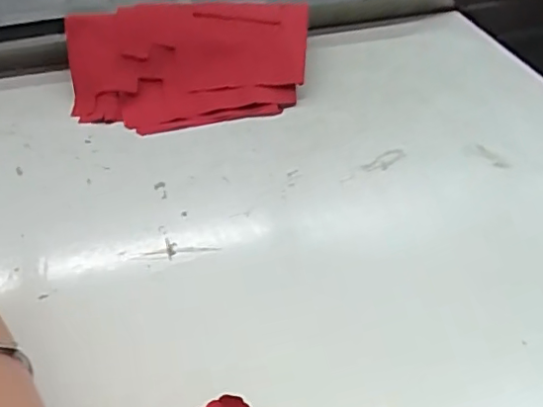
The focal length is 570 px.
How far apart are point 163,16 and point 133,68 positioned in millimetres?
56

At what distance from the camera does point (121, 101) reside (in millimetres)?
502

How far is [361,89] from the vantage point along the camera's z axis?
0.515m

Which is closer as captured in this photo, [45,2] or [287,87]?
[287,87]

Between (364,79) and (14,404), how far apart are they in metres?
0.402

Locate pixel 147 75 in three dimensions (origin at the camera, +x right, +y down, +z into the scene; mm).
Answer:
(-111, -114, 512)

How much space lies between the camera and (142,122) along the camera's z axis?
48.6cm

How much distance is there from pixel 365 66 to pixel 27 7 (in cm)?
43.8

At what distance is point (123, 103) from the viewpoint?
50.4 centimetres

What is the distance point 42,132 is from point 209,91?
0.148 m

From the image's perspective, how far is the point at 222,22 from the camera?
0.533m

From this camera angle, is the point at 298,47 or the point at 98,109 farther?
the point at 298,47

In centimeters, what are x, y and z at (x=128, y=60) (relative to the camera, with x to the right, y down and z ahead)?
(-12.7, -12.6, 50.8)

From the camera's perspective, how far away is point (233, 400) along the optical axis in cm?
27.7

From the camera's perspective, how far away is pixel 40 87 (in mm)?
532

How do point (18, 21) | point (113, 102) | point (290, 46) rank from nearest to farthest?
point (113, 102)
point (290, 46)
point (18, 21)

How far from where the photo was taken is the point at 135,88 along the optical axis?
0.512 metres

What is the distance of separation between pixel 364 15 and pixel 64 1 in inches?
14.69

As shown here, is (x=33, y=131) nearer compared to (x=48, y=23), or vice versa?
(x=33, y=131)

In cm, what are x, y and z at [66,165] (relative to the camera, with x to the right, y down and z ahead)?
(-16.6, -3.1, 45.7)

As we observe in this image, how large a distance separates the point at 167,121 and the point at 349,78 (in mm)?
167

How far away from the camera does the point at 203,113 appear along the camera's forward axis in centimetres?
50.3

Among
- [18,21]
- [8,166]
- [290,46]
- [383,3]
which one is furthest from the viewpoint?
[18,21]
